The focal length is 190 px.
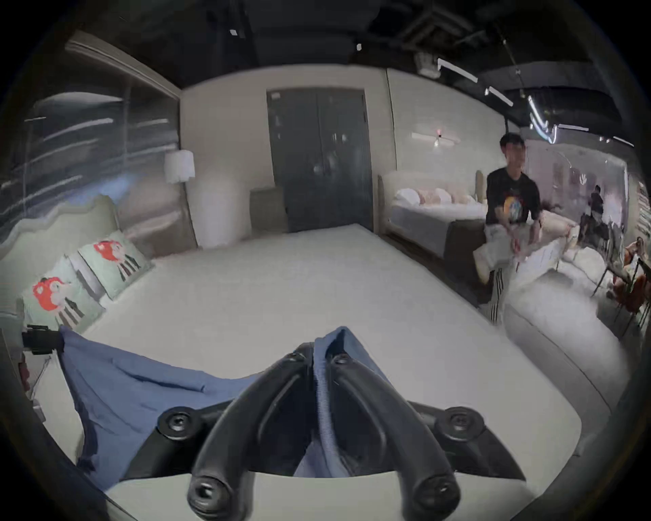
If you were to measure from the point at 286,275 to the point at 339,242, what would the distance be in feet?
1.325

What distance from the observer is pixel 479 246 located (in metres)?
1.145

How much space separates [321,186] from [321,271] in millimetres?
2251

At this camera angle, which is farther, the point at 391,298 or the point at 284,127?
the point at 284,127

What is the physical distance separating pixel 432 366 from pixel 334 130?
2.931m

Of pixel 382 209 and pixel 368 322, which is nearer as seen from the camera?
pixel 368 322

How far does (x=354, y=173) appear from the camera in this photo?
2.656 meters

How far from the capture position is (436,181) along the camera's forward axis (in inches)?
102.70

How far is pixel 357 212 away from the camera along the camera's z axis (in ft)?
9.514

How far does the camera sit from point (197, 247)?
2510 millimetres

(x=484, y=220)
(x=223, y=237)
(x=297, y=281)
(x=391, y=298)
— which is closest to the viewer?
(x=391, y=298)

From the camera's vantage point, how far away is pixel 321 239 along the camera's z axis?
1.076m

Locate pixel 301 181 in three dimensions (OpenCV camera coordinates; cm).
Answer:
(-33.9, -114.1, 257.6)

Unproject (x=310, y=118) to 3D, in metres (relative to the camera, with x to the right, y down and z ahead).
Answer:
(-0.208, -2.016, 2.240)

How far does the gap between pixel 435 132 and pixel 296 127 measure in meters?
2.348

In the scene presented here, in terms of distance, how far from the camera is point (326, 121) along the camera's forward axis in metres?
2.288

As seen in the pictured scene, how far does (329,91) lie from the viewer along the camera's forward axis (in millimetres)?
2095

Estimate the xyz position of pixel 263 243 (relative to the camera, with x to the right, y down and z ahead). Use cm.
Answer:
(-37.9, -11.1, 113.4)

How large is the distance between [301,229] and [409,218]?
1.527m

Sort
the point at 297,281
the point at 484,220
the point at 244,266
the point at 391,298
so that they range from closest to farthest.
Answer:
the point at 391,298
the point at 297,281
the point at 244,266
the point at 484,220

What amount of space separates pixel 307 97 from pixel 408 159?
6.005 feet

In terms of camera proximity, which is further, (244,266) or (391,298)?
(244,266)

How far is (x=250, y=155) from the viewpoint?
229.1 centimetres
